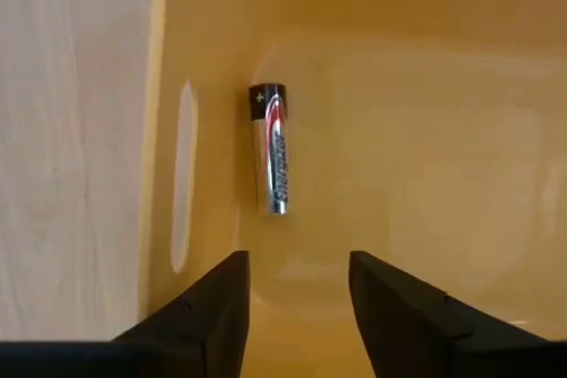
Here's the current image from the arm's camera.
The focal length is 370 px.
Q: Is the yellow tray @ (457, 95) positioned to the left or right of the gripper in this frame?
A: Right
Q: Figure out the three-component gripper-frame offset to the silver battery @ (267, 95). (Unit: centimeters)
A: 1.0 centimetres left, 4.8 centimetres up, 5.0 centimetres forward
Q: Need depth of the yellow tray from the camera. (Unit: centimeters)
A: 15.2 centimetres
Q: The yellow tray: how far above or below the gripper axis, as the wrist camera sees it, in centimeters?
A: 4.7 centimetres up
